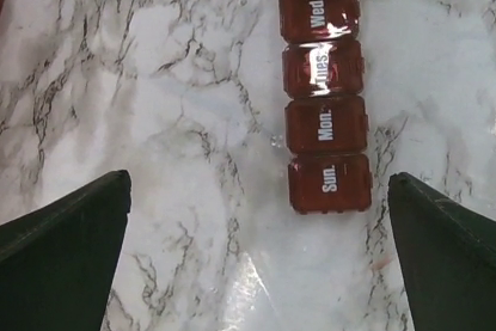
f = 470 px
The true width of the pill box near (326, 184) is 26 mm.
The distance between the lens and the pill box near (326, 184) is 227 mm.
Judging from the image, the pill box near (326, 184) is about 39 mm long.
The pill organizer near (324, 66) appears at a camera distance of 232 mm.
